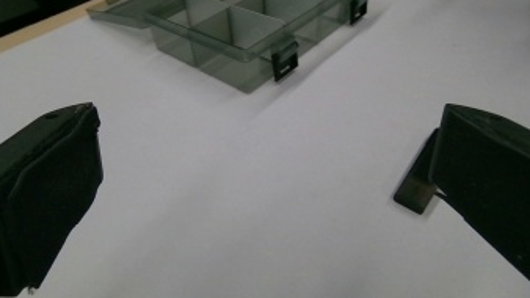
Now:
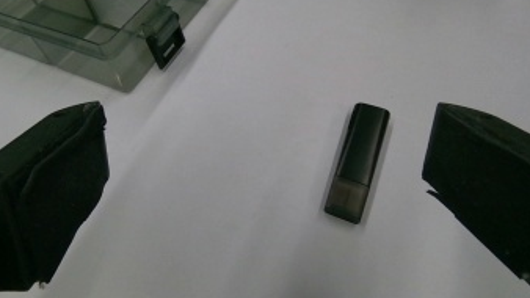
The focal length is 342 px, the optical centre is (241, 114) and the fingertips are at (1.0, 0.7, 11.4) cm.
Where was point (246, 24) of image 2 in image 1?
[349, 62]
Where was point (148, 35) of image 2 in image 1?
[274, 53]
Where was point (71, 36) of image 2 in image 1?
[222, 42]
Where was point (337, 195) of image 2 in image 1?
[407, 188]
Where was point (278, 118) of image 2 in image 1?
[364, 130]
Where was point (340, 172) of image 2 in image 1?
[412, 173]
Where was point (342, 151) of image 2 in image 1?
[417, 159]
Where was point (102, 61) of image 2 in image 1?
[241, 64]
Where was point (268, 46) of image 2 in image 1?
[365, 80]
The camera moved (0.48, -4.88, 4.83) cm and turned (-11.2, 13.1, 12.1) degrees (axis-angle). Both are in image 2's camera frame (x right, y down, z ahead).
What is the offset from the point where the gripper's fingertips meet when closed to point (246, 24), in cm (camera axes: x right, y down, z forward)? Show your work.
Match in image 1: (349, 62)
Lens distortion: small
Corrected for the turn = (349, 62) rotated by (11.2, -13.1, -12.1) degrees = (251, -20)
Parallax in y = -20 - 24 = -44 px
Pixels from centre = -20 - 114 = -134 px
Depth = (focal length * move down - pixels from centre * move ahead) / parallax = (342 * (-4.88) - (-134) * 4.83) / (-44) = (-1668.96 - (-647.22)) / (-44) = -1021.74 / (-44) = 23.2 cm
Right of the camera = (x - centre x) * depth / focal length = (246 - 241) * 23.2 / 342 = 0.3 cm
Down from the camera = (y - centre y) * depth / focal length = (24 - 114) * 23.2 / 342 = -6.1 cm
Offset = (right, down, depth) - fingertips = (0.3, -6.1, 23.2) - (1.0, 0.7, 11.4) = (-0.7, -6.8, 11.8) cm
Is that point where the fingertips would close? no
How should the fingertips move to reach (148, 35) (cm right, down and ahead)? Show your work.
Match in image 1: (274, 53)
Lens distortion: small
Corrected for the turn = (274, 53) rotated by (11.2, -13.1, -12.1) degrees = (173, -18)
Parallax in y = -18 - 35 = -53 px
Pixels from centre = -18 - 114 = -132 px
Depth = (focal length * move down - pixels from centre * move ahead) / parallax = (342 * (-4.88) - (-132) * 4.83) / (-53) = (-1668.96 - (-637.56)) / (-53) = -1031.4 / (-53) = 19.5 cm
Right of the camera = (x - centre x) * depth / focal length = (148 - 241) * 19.5 / 342 = -5.3 cm
Down from the camera = (y - centre y) * depth / focal length = (35 - 114) * 19.5 / 342 = -4.5 cm
Offset = (right, down, depth) - fingertips = (-5.3, -4.5, 19.5) - (1.0, 0.7, 11.4) = (-6.3, -5.2, 8.1) cm
Is that point where the fingertips would close? no
